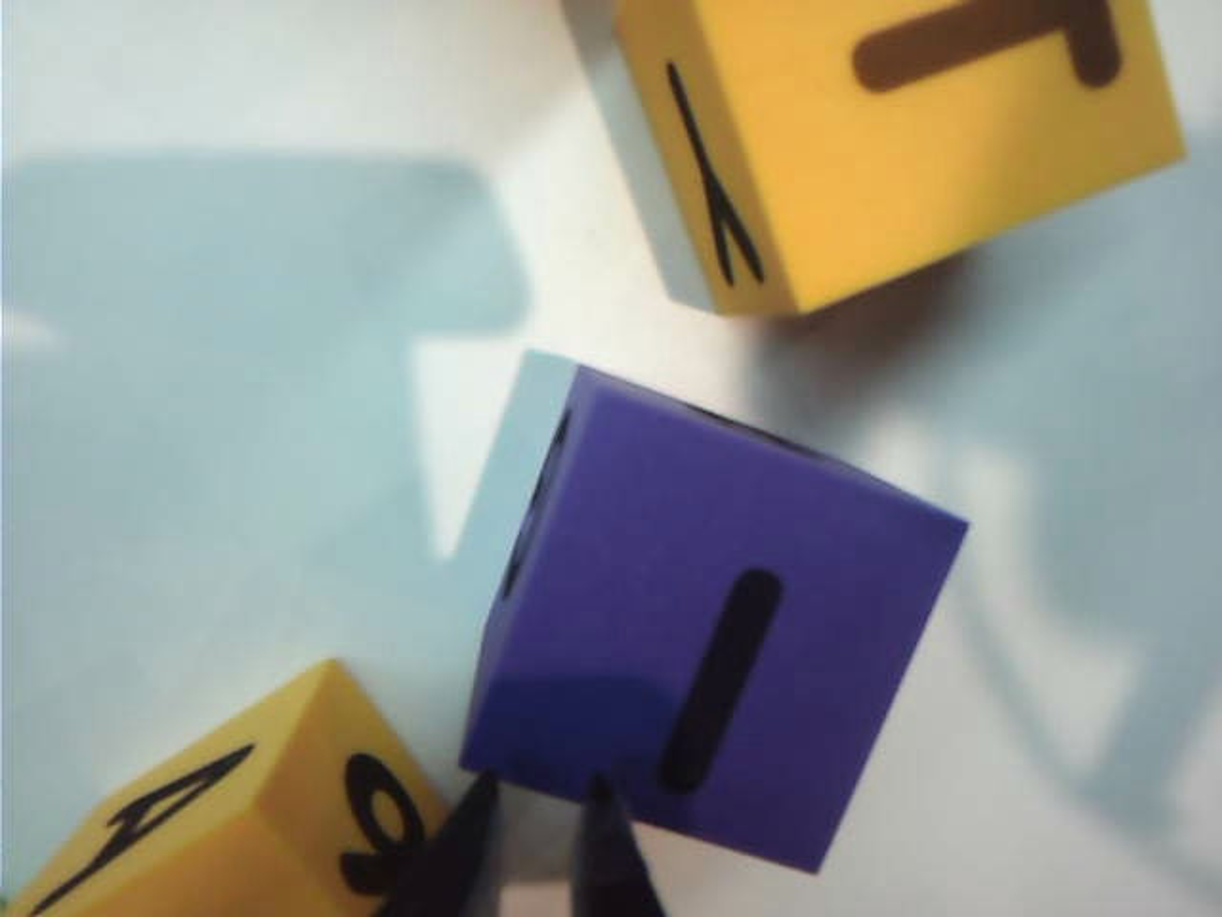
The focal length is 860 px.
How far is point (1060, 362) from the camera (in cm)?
15.8
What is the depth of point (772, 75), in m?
0.10
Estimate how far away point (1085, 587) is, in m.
0.17
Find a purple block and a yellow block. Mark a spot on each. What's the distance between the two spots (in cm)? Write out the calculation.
Purple block: at (718, 593), depth ≈ 10.7 cm
Yellow block: at (846, 144), depth ≈ 9.9 cm
Offset across the image ≈ 5.4 cm
Depth offset = 10.7 - 9.9 = 0.8 cm
Total distance = √(offset across the image² + depth offset²) = √(5.4² + 0.8²) = 5.5 cm
